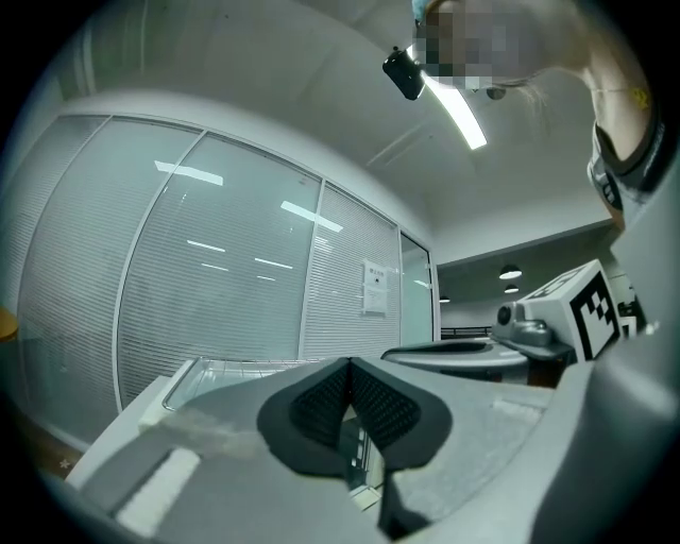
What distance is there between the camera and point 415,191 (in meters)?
2.416

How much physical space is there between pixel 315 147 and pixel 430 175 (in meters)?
1.866

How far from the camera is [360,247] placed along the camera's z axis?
1423mm

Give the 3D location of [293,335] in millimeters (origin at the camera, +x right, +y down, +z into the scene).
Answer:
(-309, 375, 933)

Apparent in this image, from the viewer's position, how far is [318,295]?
108.6 cm

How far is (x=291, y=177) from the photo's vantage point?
1.141 meters

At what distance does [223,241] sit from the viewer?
79.3 cm

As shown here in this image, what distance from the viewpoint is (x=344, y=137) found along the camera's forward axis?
1546mm

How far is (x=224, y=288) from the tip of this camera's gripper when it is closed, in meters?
0.927

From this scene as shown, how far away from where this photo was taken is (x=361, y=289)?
1.326 m

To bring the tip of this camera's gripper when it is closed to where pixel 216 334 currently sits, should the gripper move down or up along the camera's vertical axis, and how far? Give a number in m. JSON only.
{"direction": "down", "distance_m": 0.261}

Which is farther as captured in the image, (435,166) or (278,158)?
(435,166)

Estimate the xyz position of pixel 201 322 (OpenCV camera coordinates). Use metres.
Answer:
(-0.742, 0.249, 0.654)

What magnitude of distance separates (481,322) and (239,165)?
5564 millimetres

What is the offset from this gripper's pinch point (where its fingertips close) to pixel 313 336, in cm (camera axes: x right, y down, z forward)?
(-20.4, 35.3, 89.6)

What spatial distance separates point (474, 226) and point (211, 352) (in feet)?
10.087

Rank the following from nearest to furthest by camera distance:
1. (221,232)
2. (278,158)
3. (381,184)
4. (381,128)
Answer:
1. (221,232)
2. (278,158)
3. (381,128)
4. (381,184)

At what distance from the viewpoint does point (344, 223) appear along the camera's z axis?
4.485 feet

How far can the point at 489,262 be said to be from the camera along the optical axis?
3.491 m

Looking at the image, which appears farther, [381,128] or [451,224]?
[451,224]

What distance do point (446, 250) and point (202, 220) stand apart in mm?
2812

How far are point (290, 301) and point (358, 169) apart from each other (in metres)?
1.653

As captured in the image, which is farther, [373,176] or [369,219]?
[373,176]

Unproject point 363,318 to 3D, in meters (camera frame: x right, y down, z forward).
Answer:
(0.166, 0.358, 1.281)

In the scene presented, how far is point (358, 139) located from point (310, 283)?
1.793 m

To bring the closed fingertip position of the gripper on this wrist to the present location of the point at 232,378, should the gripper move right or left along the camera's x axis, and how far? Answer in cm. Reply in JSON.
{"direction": "left", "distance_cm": 23.2}

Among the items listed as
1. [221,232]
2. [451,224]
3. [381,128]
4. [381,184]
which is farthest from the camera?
[451,224]
